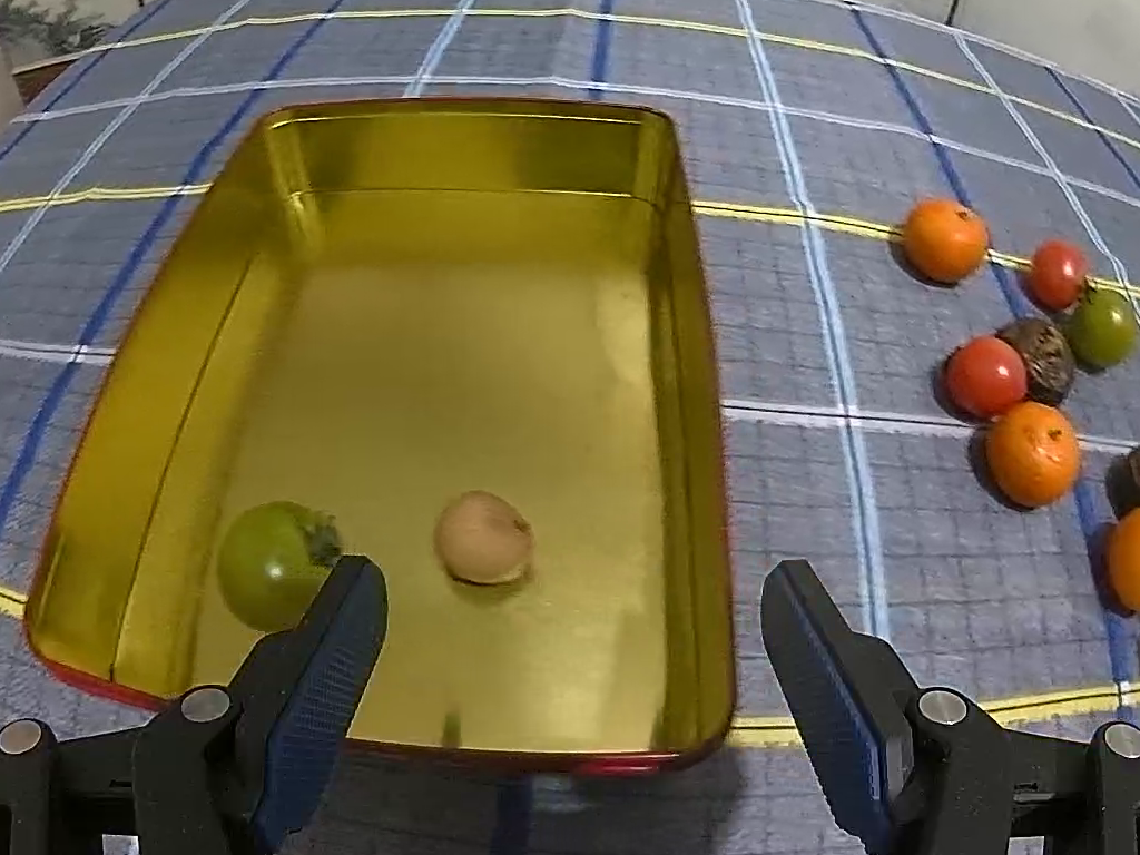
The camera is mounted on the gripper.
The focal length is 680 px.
The small brown fruit at pixel column 484, row 540 — how wide is it in reality? Reply in plain English.

Measured across, the small brown fruit at pixel column 484, row 540 comes to 0.027 meters.

Which of these two is further from the camera: the green tomato at pixel column 279, row 550, the gold tin tray at pixel column 403, row 304? Reply in plain English.

Measured from the camera, the farther of the green tomato at pixel column 279, row 550 and the gold tin tray at pixel column 403, row 304 is the gold tin tray.

Guess how far the small brown fruit at pixel column 484, row 540 is from the lens. Reply in plain English.

The z-distance from the camera to the small brown fruit at pixel column 484, row 540 is 0.173 meters.

